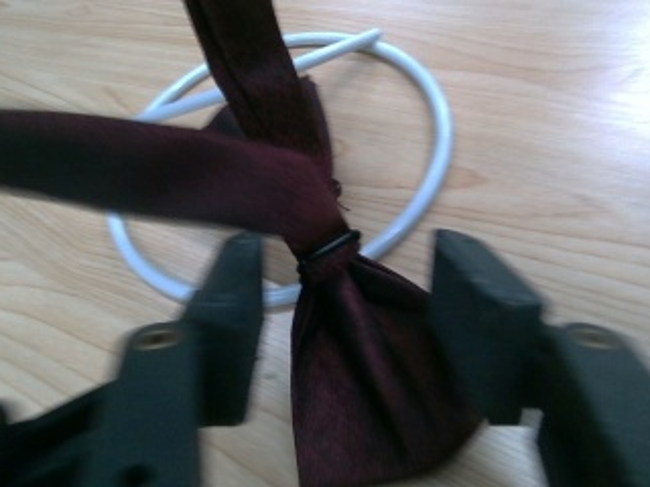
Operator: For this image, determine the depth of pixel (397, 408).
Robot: about 3.7 inches
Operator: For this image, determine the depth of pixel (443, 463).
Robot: about 3.5 inches
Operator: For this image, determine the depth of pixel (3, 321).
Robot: about 6.0 inches
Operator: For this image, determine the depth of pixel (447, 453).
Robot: about 3.5 inches
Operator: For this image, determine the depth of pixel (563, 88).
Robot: about 6.2 inches
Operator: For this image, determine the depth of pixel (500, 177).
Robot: about 5.7 inches
